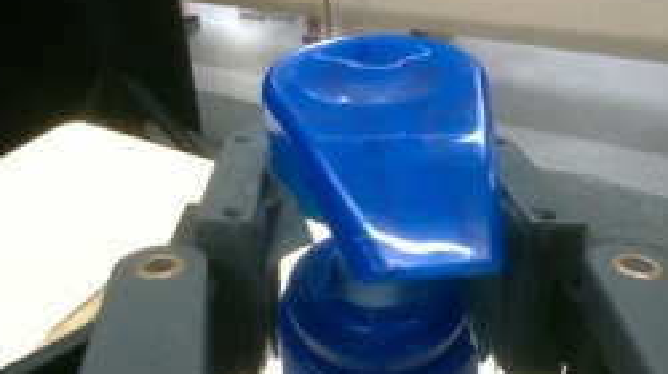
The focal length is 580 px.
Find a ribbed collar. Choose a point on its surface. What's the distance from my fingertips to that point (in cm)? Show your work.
Where the fingertips would meet: at (355, 164), depth ≈ 11.2 cm
Ribbed collar: at (380, 343), depth ≈ 7.3 cm
Forward = object depth - fingertip depth = 7.3 - 11.2 = -3.9 cm
Right of the fingertips ≈ 0.0 cm
Down from the fingertips ≈ 2.0 cm
Total distance = √(forward² + right² + down²) = √((-3.9)² + 0.0² + 2.0²) = 4.4 cm
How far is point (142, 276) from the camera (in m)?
0.068
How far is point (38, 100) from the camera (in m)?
1.490
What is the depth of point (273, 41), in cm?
255.5
